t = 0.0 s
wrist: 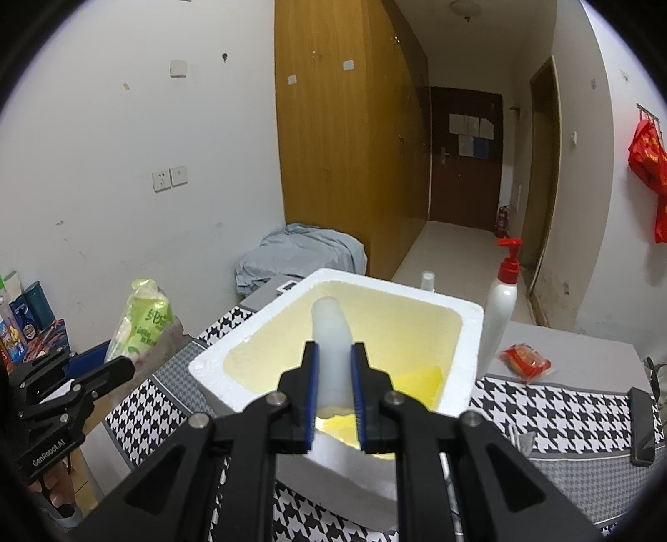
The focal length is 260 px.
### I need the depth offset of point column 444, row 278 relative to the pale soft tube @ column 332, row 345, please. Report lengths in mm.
about 2001 mm

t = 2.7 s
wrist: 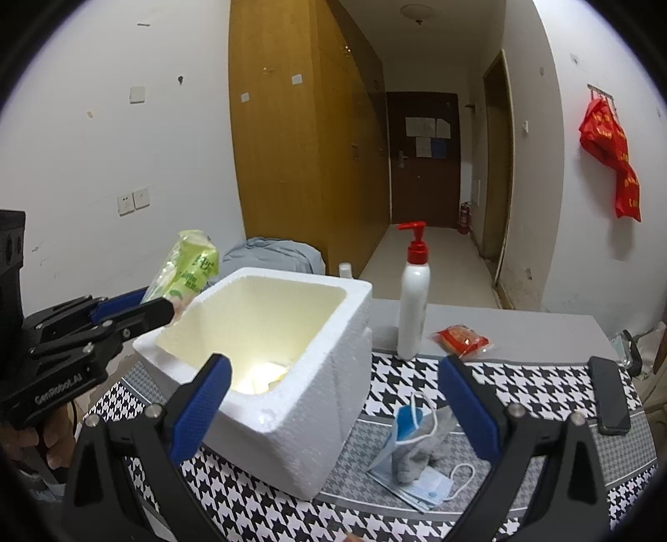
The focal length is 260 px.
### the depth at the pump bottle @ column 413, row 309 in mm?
about 326 mm

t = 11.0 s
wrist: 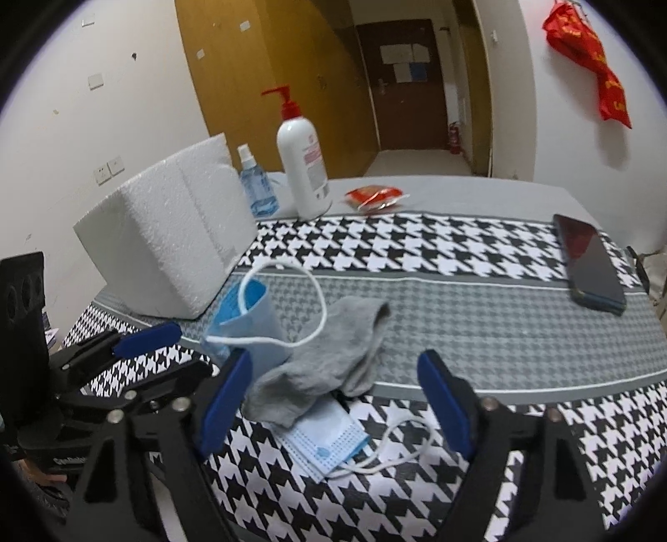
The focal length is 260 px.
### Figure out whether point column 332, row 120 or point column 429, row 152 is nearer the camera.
point column 332, row 120

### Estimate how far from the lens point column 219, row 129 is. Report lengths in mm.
about 1304 mm

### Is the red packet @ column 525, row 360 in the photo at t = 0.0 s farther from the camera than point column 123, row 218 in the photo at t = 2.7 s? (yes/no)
no

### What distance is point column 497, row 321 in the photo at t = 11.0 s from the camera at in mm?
about 174 mm

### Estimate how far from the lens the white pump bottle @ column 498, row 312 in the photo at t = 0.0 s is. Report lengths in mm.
about 260 mm

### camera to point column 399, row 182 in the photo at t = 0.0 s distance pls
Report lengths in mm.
about 1821 mm

